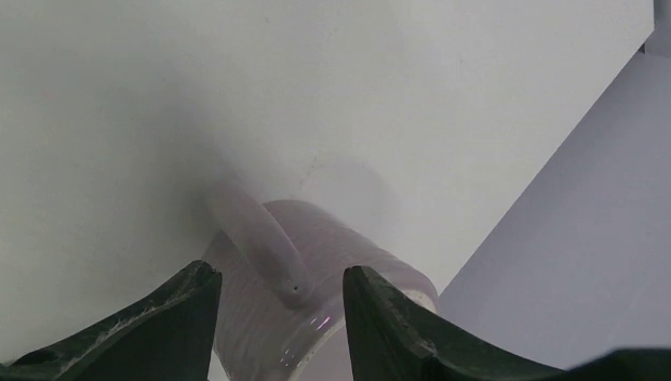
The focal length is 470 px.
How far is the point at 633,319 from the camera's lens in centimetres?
36.6

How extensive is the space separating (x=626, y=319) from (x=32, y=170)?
1.319 ft

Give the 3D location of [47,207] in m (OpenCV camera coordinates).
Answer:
(-0.117, 0.007, 0.177)

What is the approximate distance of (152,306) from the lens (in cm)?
9.1

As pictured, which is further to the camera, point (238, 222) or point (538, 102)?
point (538, 102)

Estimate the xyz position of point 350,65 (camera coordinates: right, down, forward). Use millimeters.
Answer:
(7, -65, 246)

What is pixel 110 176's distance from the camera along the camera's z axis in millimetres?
189

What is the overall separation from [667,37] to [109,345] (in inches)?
20.01

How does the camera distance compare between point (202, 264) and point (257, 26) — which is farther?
point (257, 26)

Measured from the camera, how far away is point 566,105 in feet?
1.336

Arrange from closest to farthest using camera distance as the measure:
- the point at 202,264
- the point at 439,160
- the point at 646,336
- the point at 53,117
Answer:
1. the point at 202,264
2. the point at 53,117
3. the point at 439,160
4. the point at 646,336

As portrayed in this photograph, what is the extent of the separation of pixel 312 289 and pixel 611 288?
0.304m

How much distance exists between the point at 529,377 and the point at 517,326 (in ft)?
1.291

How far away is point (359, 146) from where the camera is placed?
277 millimetres

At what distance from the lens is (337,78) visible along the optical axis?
0.800 feet

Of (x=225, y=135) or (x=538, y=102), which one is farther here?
(x=538, y=102)

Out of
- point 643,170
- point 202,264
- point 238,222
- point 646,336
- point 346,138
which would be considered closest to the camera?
point 202,264

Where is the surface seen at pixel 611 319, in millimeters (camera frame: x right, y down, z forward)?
(208, 98, 372)

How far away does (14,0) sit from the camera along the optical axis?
144 mm

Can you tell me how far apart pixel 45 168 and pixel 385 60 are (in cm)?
17.6

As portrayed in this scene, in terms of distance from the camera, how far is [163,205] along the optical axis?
21.1cm

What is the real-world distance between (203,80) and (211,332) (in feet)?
0.381

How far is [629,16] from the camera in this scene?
40.5 centimetres
